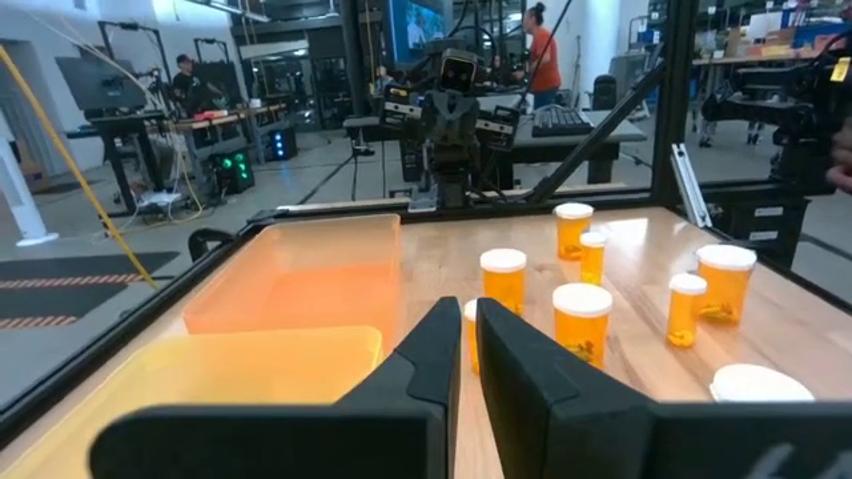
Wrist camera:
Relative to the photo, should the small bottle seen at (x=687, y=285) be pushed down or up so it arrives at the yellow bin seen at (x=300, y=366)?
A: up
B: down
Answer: B
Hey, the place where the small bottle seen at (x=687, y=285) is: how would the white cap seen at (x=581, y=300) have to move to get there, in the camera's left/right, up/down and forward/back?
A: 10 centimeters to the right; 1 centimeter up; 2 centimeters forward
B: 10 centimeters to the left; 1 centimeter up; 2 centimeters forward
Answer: A
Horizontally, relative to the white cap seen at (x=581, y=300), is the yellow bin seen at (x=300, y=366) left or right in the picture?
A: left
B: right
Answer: A
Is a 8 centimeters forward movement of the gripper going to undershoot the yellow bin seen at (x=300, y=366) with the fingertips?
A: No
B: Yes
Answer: B
